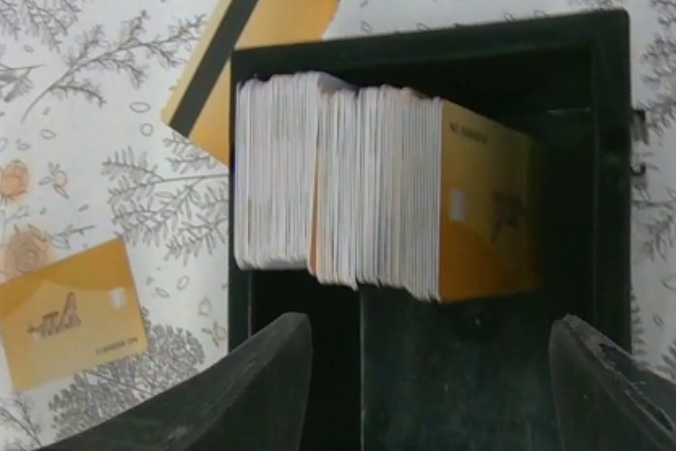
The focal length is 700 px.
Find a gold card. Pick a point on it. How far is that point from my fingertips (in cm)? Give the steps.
Where the fingertips would meet: at (429, 330), depth ≈ 14.9 cm
Gold card: at (70, 304), depth ≈ 33.3 cm
Ahead = object depth - fingertip depth = 33.3 - 14.9 = 18.4 cm
Right of the fingertips ≈ -17.2 cm
Down from the fingertips ≈ 1.1 cm
Straight-line distance = sqrt(ahead^2 + right^2 + down^2) = sqrt(18.4^2 + (-17.2)^2 + 1.1^2) = 25.2 cm
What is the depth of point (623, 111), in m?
0.180
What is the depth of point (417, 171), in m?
0.188
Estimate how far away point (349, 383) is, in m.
0.278
